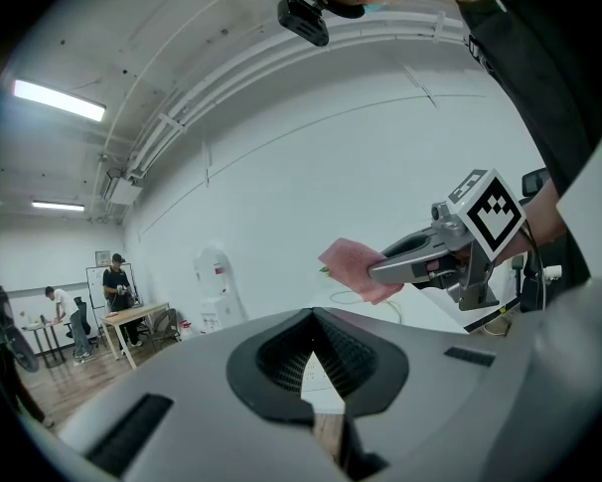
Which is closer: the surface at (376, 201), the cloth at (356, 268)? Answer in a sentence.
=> Between the surface at (376, 201) and the cloth at (356, 268), the one closer to the camera is the cloth at (356, 268).
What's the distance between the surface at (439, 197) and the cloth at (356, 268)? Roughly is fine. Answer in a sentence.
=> The straight-line distance between the surface at (439, 197) and the cloth at (356, 268) is 121 centimeters.
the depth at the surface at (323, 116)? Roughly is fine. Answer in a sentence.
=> Measured from the camera, the surface at (323, 116) is 110 centimeters away.
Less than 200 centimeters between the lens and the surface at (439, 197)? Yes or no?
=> Yes.
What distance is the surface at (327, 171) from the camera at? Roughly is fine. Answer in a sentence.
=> In this image, the depth of the surface at (327, 171) is roughly 111 centimeters.
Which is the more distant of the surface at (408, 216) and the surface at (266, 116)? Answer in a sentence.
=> Ranking the surface at (408, 216) and the surface at (266, 116) by depth, the farther comes out as the surface at (266, 116).
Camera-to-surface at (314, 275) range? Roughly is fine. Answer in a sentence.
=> The surface at (314, 275) lies at roughly 118 centimeters from the camera.
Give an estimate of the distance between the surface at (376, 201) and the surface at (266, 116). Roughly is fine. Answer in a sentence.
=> The vector from the surface at (376, 201) to the surface at (266, 116) has a length of 140 centimeters.
